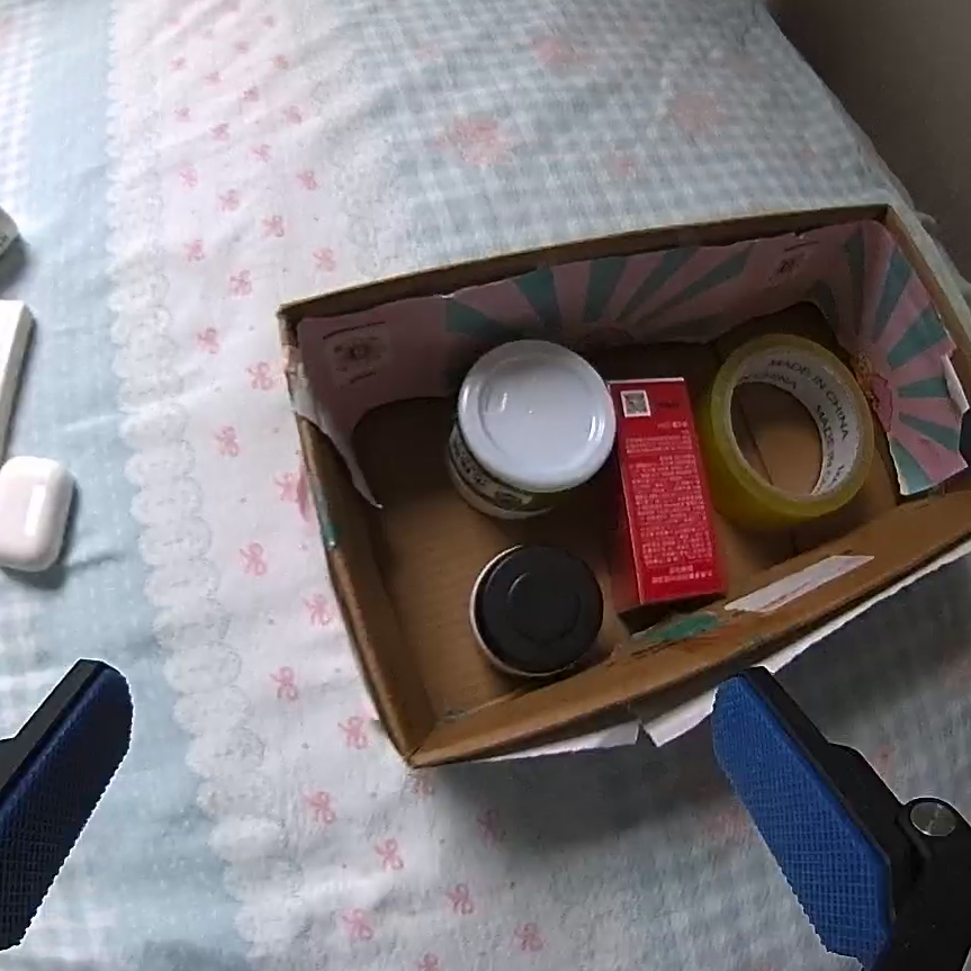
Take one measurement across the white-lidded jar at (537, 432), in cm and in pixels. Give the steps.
Real size: about 6.8 cm
Opposite edges: (457, 415), (611, 449)
Size in pixels = sqrt((611 - 457)^2 + (449 - 415)^2) = 158 px
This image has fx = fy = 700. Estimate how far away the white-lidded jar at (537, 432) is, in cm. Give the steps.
Depth = focal length * real size / size in pixels = 700 * 6.8 / 158 = 30.1 cm
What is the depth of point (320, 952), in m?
0.26
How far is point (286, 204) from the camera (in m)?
0.38
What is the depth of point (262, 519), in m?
0.33
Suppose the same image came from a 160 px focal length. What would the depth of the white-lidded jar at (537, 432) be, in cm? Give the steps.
Depth = focal length * real size / size in pixels = 160 * 6.8 / 158 = 6.9 cm
